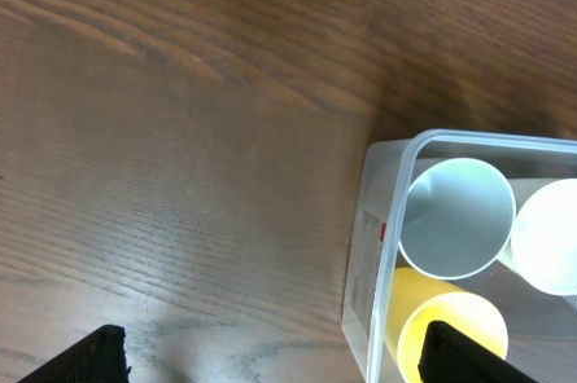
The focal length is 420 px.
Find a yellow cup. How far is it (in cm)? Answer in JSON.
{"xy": [427, 300], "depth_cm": 26.5}
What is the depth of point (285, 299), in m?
0.348
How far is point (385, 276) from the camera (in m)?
0.251
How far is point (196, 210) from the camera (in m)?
0.327
